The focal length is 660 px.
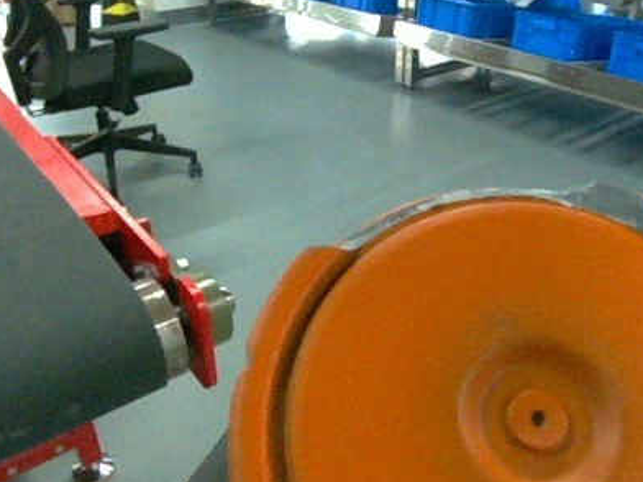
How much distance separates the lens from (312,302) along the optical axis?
0.072 m

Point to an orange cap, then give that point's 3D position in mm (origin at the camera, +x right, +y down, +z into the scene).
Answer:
(545,425), at (23, 19, 67)

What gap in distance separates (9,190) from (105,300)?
0.223 metres

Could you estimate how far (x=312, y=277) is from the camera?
0.239 feet

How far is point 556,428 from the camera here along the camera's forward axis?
6.7 cm

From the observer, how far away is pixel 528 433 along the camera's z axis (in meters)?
0.068

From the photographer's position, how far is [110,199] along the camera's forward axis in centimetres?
63.2

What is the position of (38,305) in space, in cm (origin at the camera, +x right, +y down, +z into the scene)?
(-20.6, 4.8, 49.2)

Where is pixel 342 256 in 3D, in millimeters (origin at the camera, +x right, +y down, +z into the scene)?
(2, 2, 73)

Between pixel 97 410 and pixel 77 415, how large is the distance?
14mm

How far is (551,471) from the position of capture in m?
0.067

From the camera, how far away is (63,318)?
19.12 inches

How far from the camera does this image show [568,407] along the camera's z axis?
2.67 inches

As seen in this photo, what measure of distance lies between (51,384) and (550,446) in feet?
1.478
